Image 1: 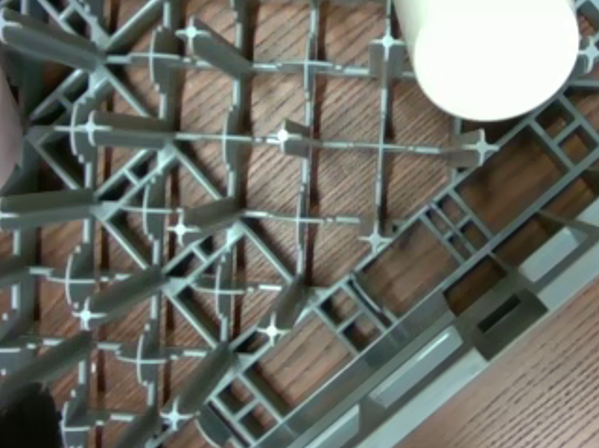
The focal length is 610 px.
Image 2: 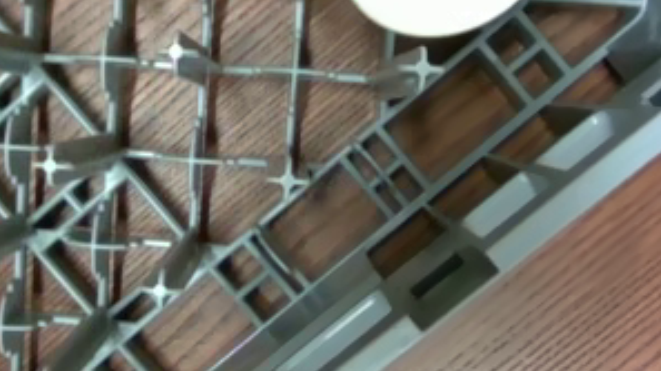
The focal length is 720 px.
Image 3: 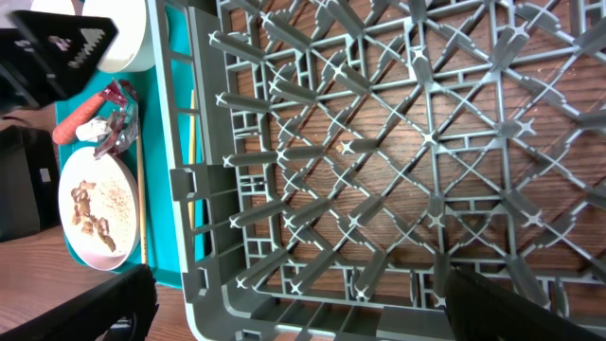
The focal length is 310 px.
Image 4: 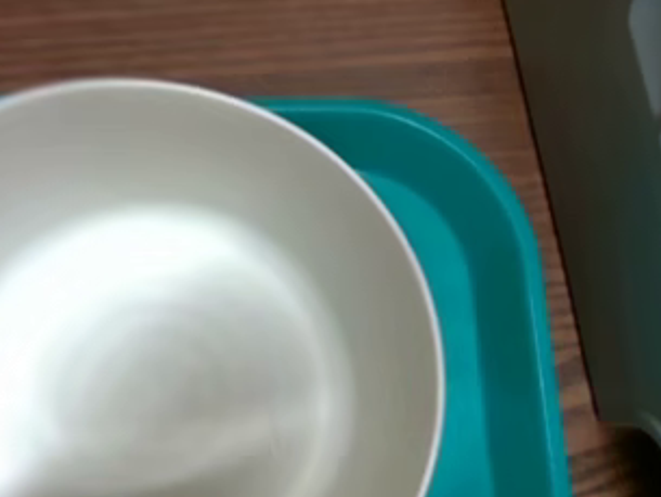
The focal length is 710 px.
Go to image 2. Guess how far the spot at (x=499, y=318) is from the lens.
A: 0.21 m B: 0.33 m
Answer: B
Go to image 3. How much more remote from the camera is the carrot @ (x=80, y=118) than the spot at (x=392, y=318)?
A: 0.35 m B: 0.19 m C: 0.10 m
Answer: B
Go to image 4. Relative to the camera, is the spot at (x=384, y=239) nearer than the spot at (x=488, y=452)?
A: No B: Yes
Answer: B
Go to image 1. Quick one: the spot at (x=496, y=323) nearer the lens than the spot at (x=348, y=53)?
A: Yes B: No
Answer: A
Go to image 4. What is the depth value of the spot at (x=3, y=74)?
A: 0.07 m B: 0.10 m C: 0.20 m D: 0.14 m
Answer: C
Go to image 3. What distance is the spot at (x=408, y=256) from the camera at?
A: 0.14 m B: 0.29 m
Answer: B
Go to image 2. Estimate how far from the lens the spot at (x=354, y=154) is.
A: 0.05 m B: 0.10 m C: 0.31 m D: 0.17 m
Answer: C
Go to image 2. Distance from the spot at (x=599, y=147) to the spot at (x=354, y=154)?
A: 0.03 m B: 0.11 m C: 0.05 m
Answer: B
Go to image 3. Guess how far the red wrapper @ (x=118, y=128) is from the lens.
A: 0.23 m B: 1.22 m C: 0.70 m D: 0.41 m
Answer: D
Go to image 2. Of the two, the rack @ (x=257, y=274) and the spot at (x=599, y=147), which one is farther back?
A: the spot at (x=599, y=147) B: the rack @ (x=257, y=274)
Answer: B
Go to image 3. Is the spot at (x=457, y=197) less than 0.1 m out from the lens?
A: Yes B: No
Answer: B
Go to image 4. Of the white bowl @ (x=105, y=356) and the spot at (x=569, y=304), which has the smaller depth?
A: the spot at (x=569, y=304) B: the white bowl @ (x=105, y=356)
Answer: B
